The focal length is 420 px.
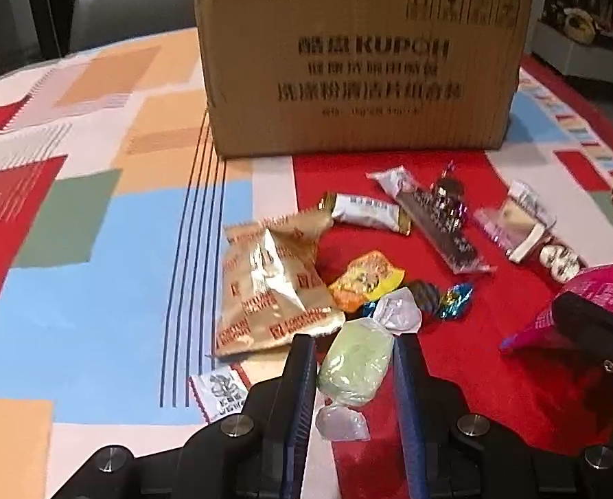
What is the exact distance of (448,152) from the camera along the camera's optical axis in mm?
318

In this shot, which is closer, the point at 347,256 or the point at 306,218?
the point at 306,218

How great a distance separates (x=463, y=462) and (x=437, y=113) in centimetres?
27.2

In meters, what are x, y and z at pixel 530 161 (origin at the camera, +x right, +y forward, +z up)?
(0.185, 0.310, 0.074)

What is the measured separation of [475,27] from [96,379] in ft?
1.03

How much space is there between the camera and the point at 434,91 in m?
0.28

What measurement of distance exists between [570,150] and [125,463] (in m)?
0.40

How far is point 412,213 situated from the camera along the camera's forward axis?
25.1 centimetres

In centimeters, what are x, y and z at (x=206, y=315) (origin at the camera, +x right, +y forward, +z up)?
(-5.4, 22.1, -3.5)

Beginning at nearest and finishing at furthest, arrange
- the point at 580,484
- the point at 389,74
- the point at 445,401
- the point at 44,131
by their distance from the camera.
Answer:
1. the point at 580,484
2. the point at 445,401
3. the point at 389,74
4. the point at 44,131

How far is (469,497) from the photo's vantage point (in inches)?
2.42

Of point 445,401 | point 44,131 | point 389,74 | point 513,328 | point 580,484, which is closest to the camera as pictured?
point 580,484

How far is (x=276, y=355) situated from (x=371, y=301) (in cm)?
5.2

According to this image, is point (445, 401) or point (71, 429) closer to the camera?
point (445, 401)

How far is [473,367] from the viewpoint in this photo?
0.625ft

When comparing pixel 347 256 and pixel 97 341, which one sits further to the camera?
pixel 347 256

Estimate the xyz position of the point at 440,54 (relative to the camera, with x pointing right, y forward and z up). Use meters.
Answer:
(0.089, 0.255, 0.133)

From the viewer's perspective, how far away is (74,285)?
0.784ft

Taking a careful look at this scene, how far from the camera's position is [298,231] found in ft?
0.69

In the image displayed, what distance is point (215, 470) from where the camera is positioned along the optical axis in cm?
6.6

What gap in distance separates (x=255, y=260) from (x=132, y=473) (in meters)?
0.14

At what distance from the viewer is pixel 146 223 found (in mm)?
275

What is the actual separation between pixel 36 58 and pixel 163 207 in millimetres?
1621
